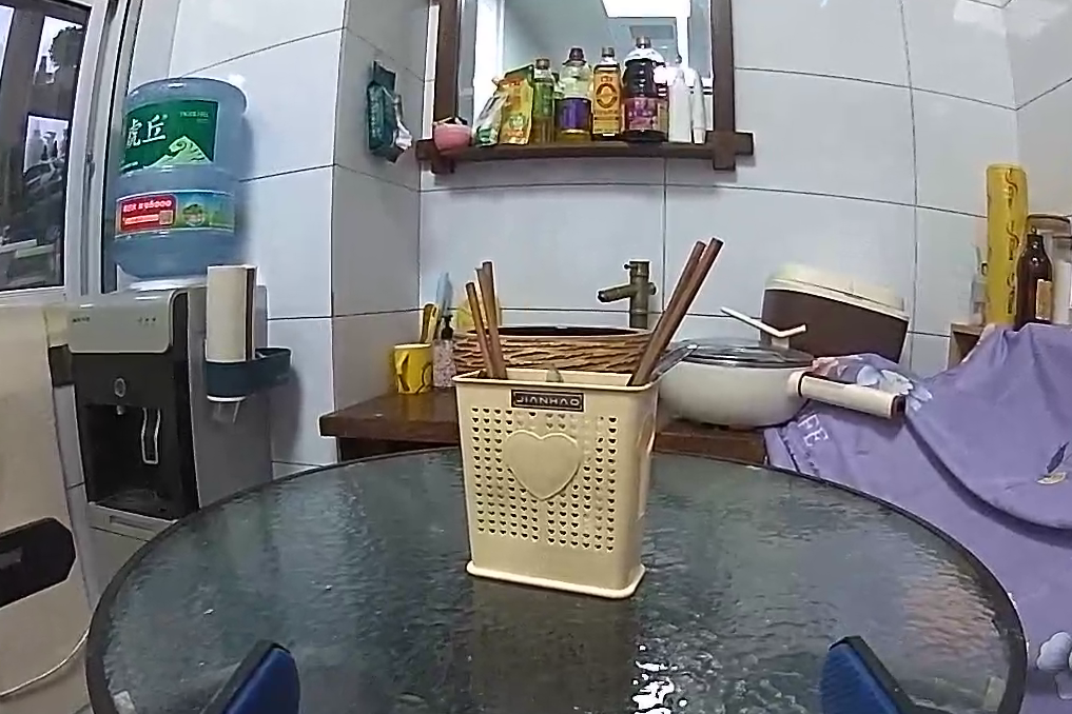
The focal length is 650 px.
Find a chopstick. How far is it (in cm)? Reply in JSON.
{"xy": [677, 304], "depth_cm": 42.6}
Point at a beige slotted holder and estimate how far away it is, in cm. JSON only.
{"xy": [554, 456], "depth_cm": 45.6}
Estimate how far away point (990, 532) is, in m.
0.712
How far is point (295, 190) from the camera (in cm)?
113.5
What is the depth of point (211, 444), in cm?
106.6
